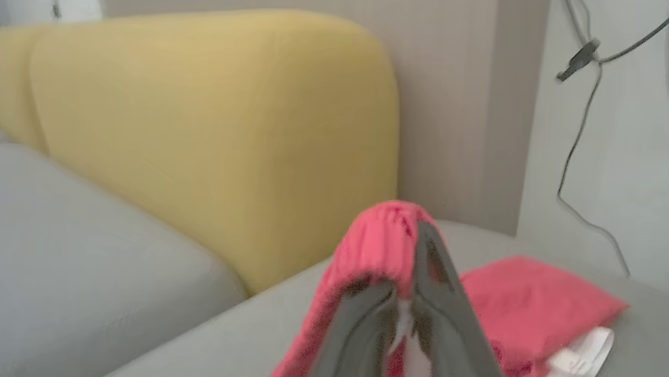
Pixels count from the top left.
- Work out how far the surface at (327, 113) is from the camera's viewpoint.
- Close to 62.2 cm.
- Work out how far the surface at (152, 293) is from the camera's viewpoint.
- Close to 59.2 cm.
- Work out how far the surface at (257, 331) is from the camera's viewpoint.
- Close to 43.8 cm.
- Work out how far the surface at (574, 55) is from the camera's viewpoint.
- Close to 64.7 cm.
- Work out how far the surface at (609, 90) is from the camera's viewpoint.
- Close to 63.0 cm.
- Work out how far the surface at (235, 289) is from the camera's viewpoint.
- Close to 62.6 cm.
